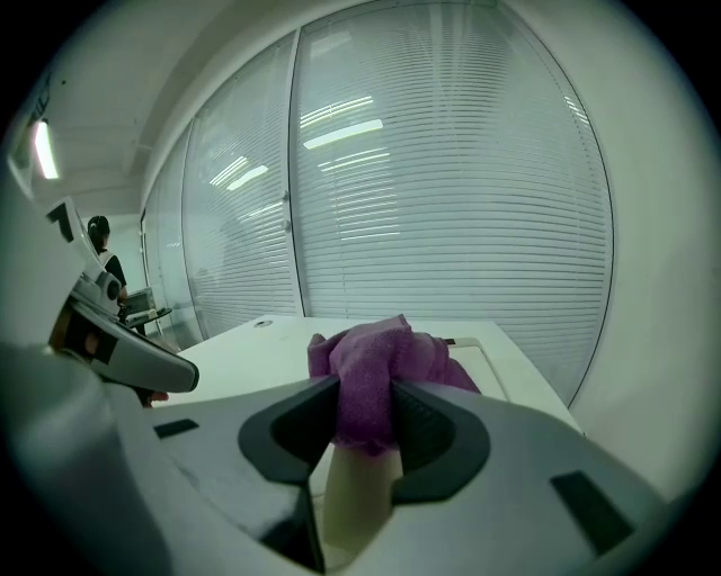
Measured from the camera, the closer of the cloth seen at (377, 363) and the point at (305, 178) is the cloth seen at (377, 363).
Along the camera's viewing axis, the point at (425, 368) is 10.9 cm out.
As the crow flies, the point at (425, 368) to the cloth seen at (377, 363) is 3.6 cm.
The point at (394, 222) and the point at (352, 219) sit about 13.3 cm from each other.
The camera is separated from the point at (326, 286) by 58.3 cm.
